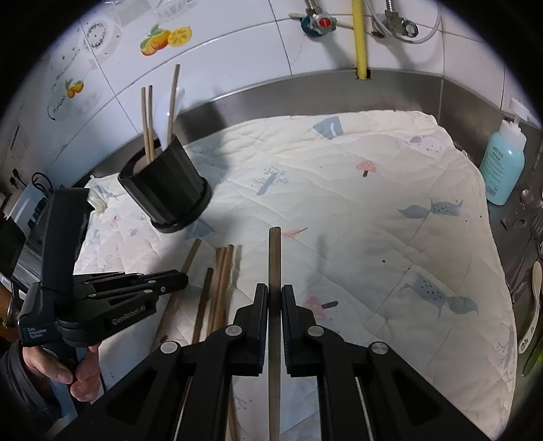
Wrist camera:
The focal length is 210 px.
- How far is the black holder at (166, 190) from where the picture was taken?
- The camera is 23.9 centimeters from the black holder at (166, 190).
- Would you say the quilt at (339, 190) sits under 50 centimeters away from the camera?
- yes
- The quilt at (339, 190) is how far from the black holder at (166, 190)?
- About 21.9 centimeters, straight-line.
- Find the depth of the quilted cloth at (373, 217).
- Maybe 20.9 centimeters.
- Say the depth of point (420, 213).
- It's roughly 19.2 centimeters from the lens.
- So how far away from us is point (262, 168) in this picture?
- 31.0 centimeters, roughly.
